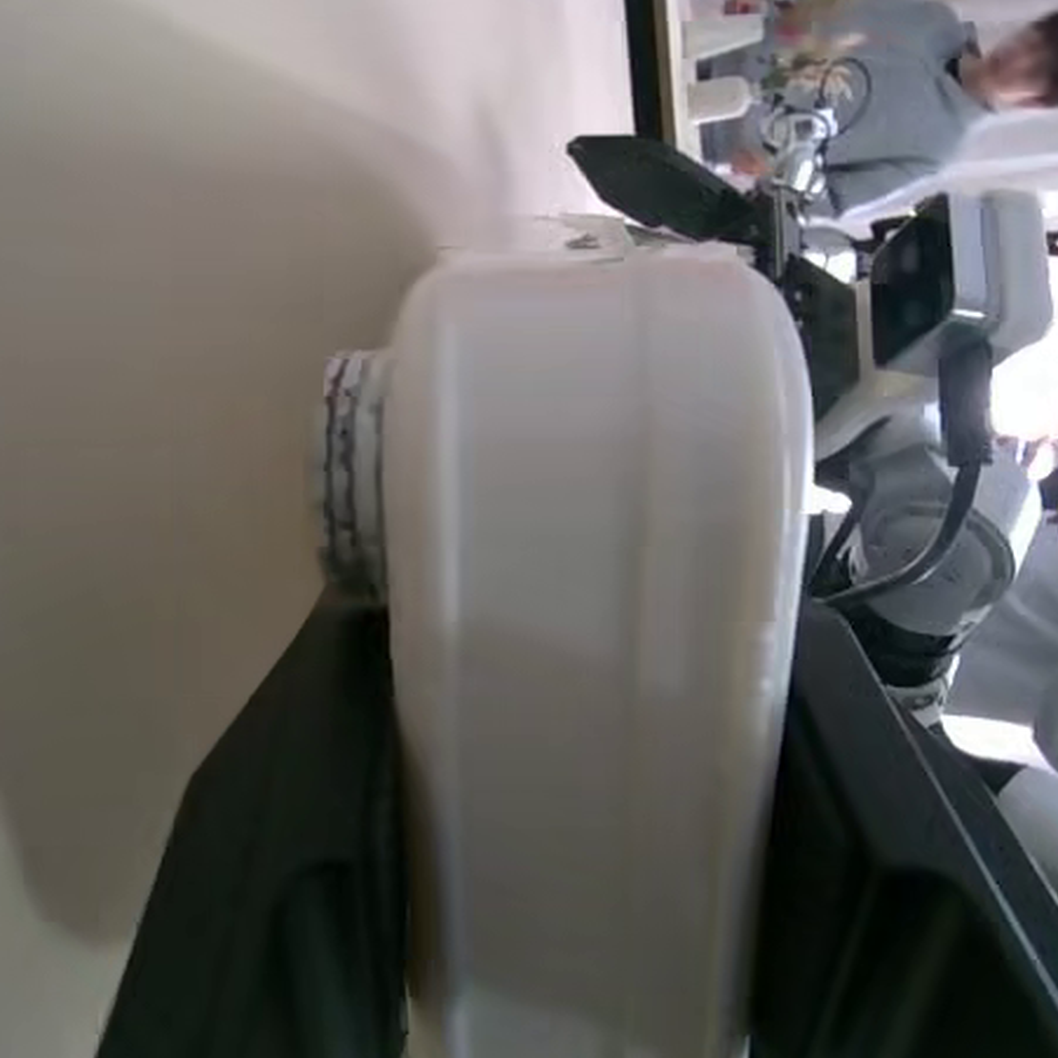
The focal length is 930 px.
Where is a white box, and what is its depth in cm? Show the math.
Position in the image: (592, 650)
Edges: (392, 659), (791, 659)
Size in pixels = 791 - 392 = 399 px
Real size ≈ 2.7 cm
Depth = focal length × real size / size in pixels = 930 × 2.7 / 399 = 6.3 cm
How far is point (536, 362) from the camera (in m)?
0.06
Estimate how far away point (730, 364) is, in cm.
6.0
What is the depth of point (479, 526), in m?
0.06
